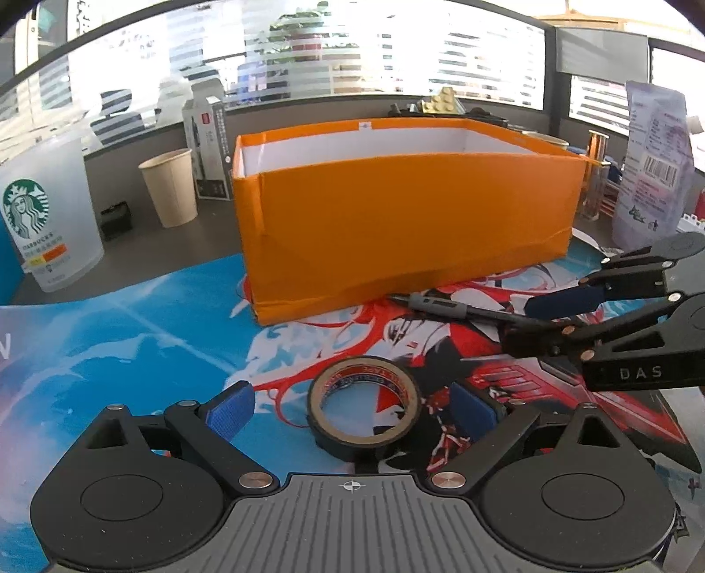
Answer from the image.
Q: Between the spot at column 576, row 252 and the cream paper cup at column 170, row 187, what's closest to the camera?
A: spot at column 576, row 252
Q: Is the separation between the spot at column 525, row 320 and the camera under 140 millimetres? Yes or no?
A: no
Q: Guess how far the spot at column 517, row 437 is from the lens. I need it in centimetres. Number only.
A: 7.1
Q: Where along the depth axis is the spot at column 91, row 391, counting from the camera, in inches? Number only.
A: 6.6
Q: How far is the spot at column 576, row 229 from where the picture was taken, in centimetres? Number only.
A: 33.7
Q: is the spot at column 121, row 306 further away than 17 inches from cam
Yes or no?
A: no
